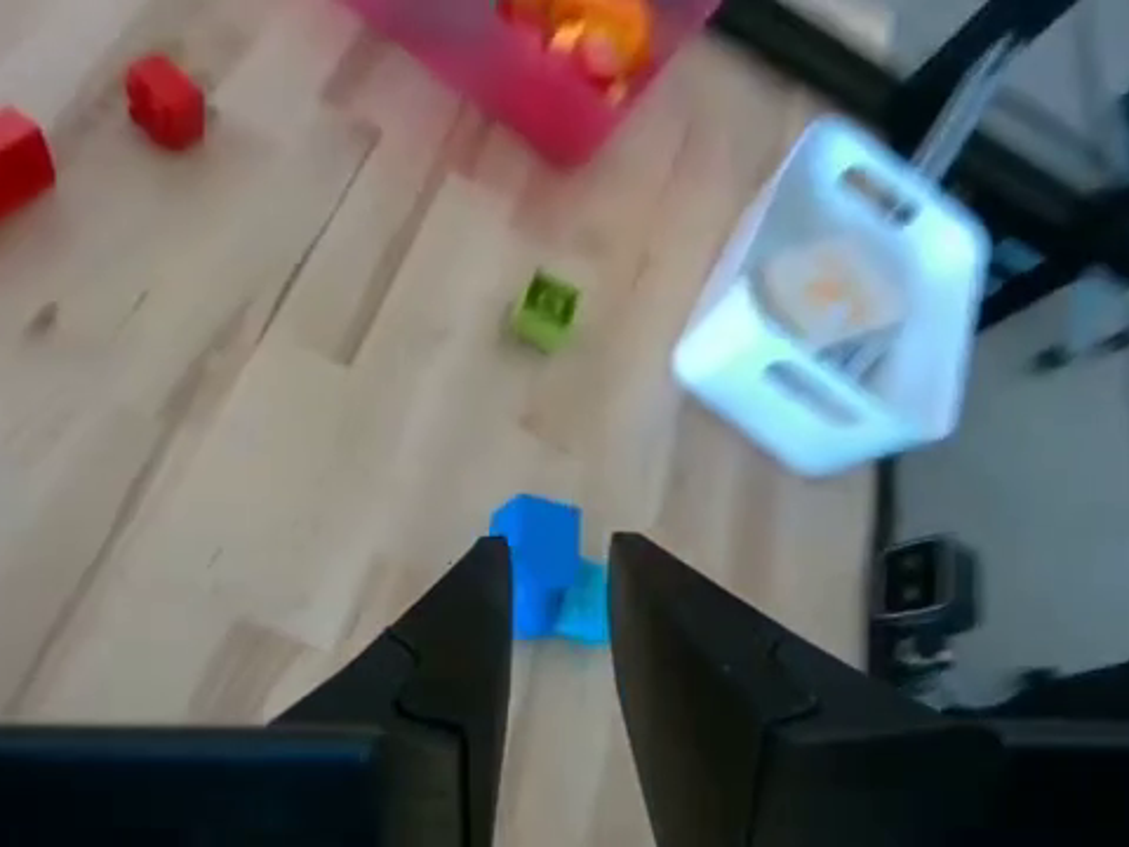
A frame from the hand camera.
Not the length, the width: how wide is the green die? Answer in a sentence.
A gripper closing on the green die needs an opening of about 3.1 cm.

Please compute the straight-line distance between the green die at [544, 314] and the small blue brick at [532, 521]. Answer in a sentence.
The distance of the green die at [544, 314] from the small blue brick at [532, 521] is about 12.4 cm.

which of the green die and the small blue brick at [532, 521] does the camera see from farther away
Answer in a sentence.
Between the green die and the small blue brick at [532, 521], the more distant from the lens is the green die.

